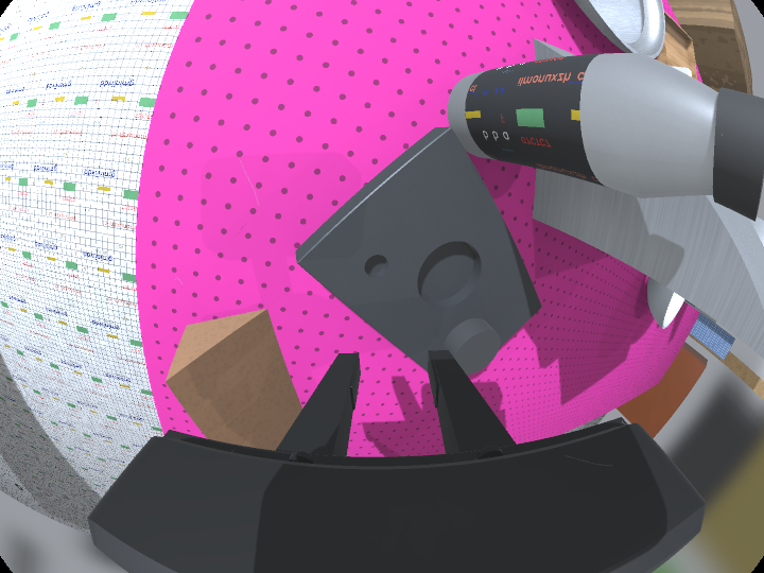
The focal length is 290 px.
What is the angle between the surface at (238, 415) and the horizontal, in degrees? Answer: Roughly 42 deg.
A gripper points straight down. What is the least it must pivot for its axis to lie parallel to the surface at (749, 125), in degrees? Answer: Roughly 0 deg.
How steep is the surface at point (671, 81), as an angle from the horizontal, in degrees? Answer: Roughly 69 deg.
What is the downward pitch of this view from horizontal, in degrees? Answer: Roughly 57 deg.
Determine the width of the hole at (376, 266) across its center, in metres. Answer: Roughly 0.01m.
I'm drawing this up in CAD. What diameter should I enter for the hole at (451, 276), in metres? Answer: Roughly 0.04m.
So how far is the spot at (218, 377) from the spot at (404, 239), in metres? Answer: Roughly 0.10m.
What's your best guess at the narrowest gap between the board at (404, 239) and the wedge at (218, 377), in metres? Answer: Roughly 0.03m.
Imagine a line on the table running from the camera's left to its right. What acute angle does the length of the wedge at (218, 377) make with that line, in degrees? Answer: Roughly 87 deg.
